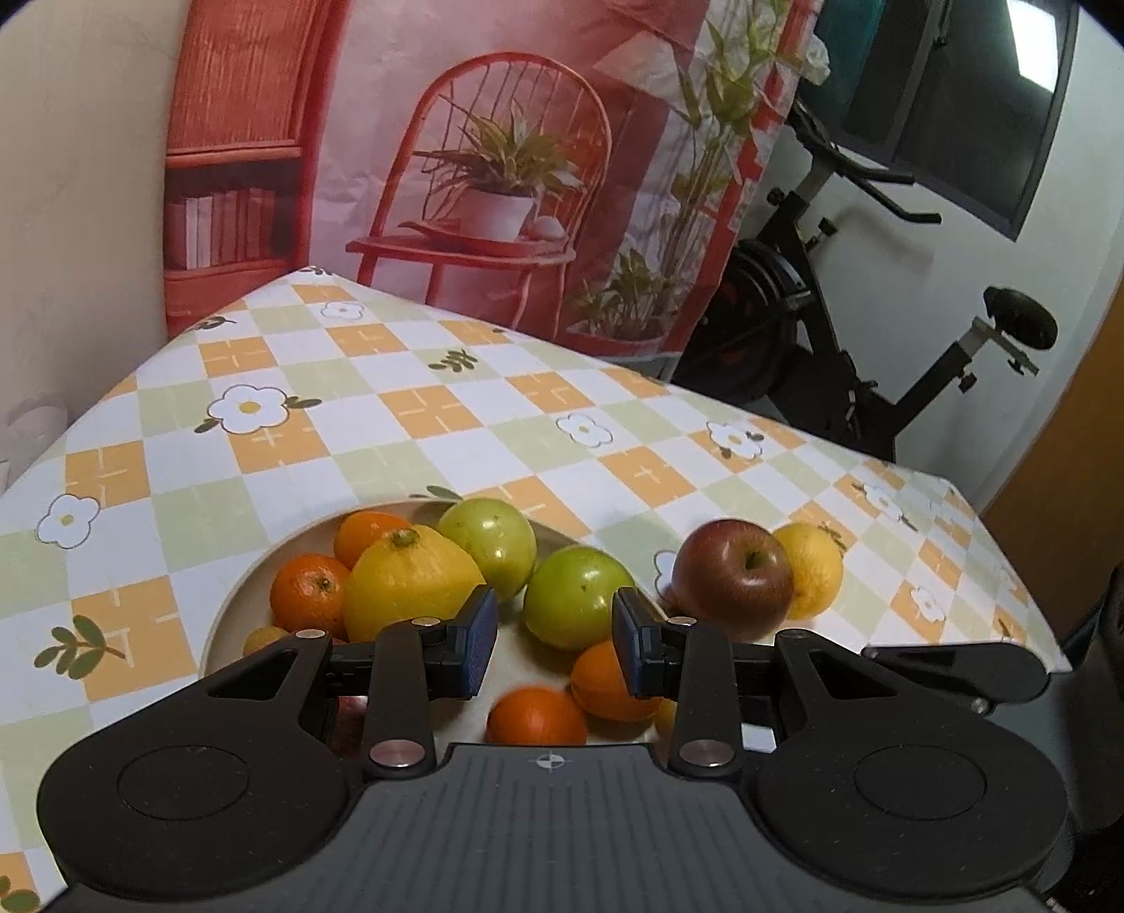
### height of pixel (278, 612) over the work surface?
0.025 m

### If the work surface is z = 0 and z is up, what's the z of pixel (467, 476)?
0.000 m

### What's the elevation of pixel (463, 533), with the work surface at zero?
0.044 m

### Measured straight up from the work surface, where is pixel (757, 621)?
0.035 m

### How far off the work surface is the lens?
0.196 m

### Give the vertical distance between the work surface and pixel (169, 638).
0.000 m

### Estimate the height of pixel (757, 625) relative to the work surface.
0.032 m

